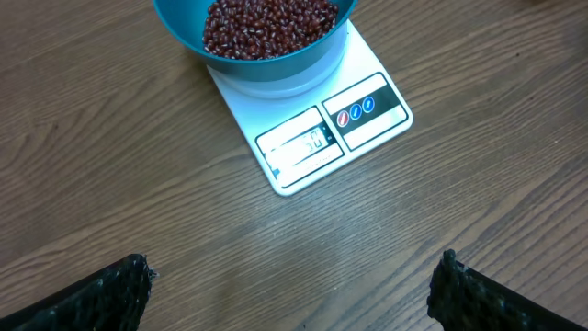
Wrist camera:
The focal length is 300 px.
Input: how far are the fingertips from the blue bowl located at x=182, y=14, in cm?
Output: 25.1 centimetres
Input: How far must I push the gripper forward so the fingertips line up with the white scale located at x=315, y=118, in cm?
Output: 20.5 centimetres
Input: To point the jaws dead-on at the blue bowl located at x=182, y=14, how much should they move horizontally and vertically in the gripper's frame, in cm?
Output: 9.7 centimetres left and 7.8 centimetres up
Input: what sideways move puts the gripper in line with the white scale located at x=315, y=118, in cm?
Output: 2.0 centimetres right
